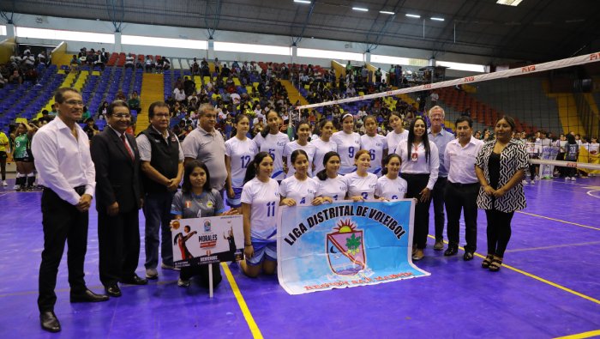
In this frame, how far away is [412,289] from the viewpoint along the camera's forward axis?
4035mm

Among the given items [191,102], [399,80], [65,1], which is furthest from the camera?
[399,80]

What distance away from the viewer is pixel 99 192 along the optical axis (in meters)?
3.66

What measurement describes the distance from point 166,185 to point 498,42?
33.8 m

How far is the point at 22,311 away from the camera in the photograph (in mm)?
3496

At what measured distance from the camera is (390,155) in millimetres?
4906

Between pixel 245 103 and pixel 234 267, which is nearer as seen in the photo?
pixel 234 267

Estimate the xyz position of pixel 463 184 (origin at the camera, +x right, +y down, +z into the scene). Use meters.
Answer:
(2.22, 0.20, 5.03)

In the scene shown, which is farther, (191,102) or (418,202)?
(191,102)

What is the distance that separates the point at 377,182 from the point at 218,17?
23.6m

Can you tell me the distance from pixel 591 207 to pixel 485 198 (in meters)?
6.26

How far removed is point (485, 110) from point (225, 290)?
27784mm

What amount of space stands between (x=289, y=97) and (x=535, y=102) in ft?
64.4

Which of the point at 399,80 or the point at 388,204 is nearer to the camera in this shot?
the point at 388,204

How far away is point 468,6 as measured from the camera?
25.5m

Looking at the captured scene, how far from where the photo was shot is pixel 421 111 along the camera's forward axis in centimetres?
2147

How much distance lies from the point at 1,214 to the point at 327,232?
7.07 m

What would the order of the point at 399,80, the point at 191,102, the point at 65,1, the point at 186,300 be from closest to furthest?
the point at 186,300 → the point at 191,102 → the point at 65,1 → the point at 399,80

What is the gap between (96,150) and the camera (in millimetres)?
3633

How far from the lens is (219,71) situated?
23641mm

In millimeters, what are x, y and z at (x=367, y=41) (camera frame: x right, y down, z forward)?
(5323, -10104, 29250)

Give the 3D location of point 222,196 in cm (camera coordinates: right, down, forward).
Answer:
(-99, 34, 471)

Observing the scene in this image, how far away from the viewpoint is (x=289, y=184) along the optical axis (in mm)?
4438
